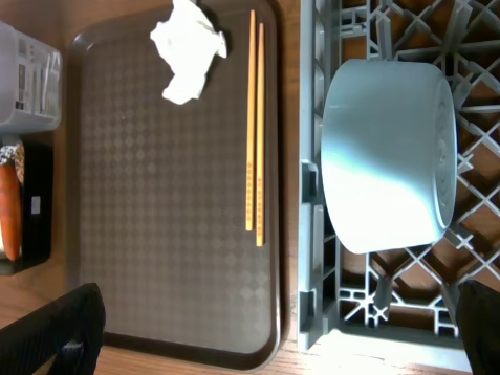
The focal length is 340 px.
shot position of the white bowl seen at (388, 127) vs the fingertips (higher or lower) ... higher
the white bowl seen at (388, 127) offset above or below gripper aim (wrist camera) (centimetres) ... up: 3.1
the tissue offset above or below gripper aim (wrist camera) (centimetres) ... up: 6.2
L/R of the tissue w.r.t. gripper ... left
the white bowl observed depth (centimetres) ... 15.6
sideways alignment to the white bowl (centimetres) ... right: 4.8
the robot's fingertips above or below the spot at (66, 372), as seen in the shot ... above
